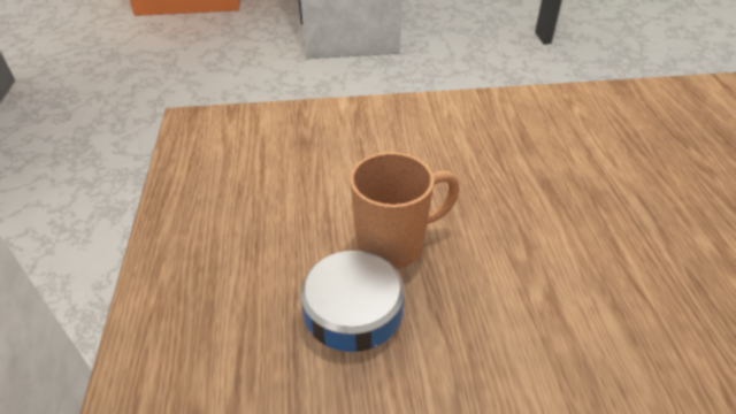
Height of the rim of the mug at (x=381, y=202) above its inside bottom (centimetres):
8 cm
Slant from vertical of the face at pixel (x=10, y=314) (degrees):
0°
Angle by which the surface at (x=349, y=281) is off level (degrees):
0°
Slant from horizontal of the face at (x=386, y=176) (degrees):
88°
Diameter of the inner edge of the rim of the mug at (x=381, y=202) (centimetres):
7 cm
